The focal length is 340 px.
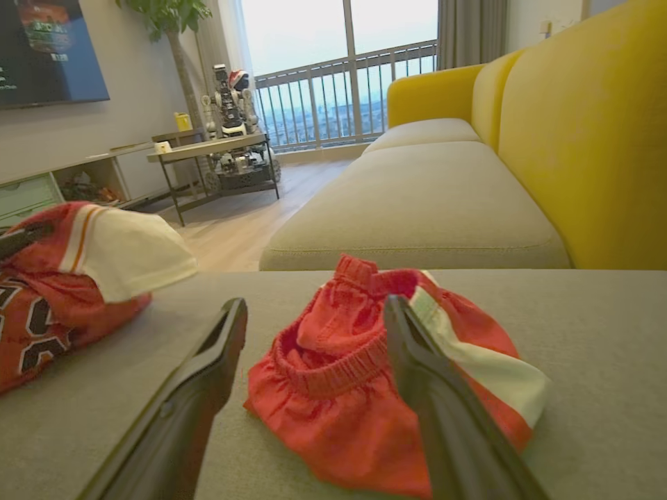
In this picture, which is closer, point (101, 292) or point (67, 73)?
point (101, 292)

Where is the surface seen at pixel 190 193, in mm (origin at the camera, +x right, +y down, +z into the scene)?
(-1372, -541, 3244)

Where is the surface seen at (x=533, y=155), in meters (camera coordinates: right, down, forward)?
(0.483, -0.228, 0.875)

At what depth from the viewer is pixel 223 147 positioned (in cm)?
217.4

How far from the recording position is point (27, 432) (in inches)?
9.75

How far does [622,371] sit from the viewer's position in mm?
238

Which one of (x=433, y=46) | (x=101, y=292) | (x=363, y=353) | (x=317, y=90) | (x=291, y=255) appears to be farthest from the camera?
(x=317, y=90)

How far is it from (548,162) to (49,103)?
9.602 ft

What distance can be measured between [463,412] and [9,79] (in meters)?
3.025

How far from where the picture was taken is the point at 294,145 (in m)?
4.328

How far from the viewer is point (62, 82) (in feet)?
7.639

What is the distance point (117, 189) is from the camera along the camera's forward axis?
8.066 feet

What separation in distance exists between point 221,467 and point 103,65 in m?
3.469

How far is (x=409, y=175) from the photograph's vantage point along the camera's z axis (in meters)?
0.983

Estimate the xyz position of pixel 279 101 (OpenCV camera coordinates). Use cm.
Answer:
(-64.6, -175.8, 418.6)

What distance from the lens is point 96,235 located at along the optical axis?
0.335 metres

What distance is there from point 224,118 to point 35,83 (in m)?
1.309

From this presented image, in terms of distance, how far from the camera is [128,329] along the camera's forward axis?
0.374 m

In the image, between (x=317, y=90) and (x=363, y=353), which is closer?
(x=363, y=353)

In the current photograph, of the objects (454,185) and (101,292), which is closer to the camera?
(101,292)

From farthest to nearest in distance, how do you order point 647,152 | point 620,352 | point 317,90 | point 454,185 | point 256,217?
point 317,90
point 256,217
point 454,185
point 647,152
point 620,352

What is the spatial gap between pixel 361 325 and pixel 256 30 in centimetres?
460.6

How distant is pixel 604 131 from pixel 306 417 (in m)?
0.577
